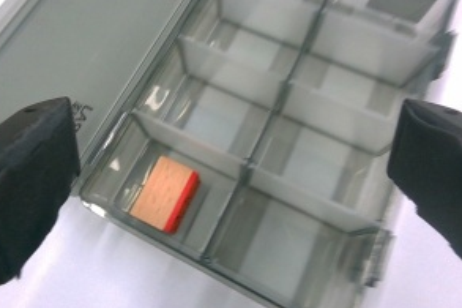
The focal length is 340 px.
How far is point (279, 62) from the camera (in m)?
0.223
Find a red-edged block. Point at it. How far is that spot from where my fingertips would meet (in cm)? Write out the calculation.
Where the fingertips would meet: pixel (224, 111), depth ≈ 10.8 cm
Red-edged block: pixel (174, 180), depth ≈ 18.2 cm
Forward = object depth − fingertip depth = 18.2 − 10.8 = 7.4 cm
Right of the fingertips ≈ -2.4 cm
Down from the fingertips ≈ 3.3 cm
Distance = √(forward² + right² + down²) = √(7.4² + (-2.4)² + 3.3²) = 8.5 cm
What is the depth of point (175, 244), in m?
0.152
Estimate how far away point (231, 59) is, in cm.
18.1
